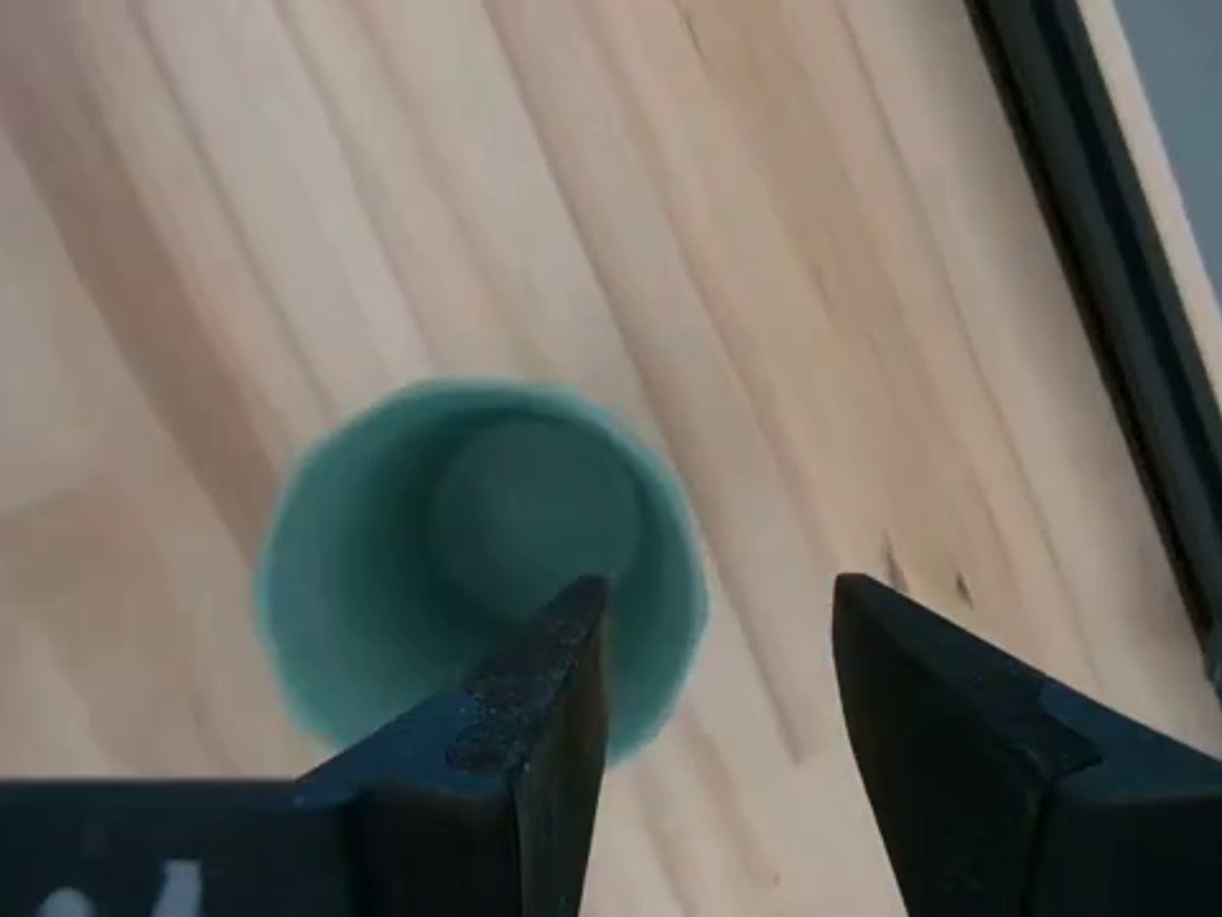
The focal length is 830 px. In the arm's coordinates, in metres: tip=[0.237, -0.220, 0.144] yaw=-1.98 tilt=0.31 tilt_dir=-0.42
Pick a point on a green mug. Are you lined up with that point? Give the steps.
Green mug: pixel (482, 495)
Going straight down, the gripper lands at: (684, 494)
Gap right in the picture: about -0.064 m
Gap up in the picture: about -0.001 m
Picture right, in the arm's axes = (cos(yaw), sin(yaw)) = (cos(-1.98), sin(-1.98)) = (-0.398, -0.917)
Picture up, in the arm's axes = (-sin(yaw), cos(yaw)) = (0.917, -0.398)
Move = gap right * picture right + gap up * picture up = -0.064 * (-0.398, -0.917) + (-0.001) * (0.917, -0.398) = (0.025, 0.059) m
New position = tip + move = (0.237, -0.220) + (0.025, 0.059) = (0.262, -0.161) m
Distance to move = sqrt(0.025^2 + 0.059^2) = 0.064 m
Lined up (within 0.02 m)? 0.064 >= 0.02, so no
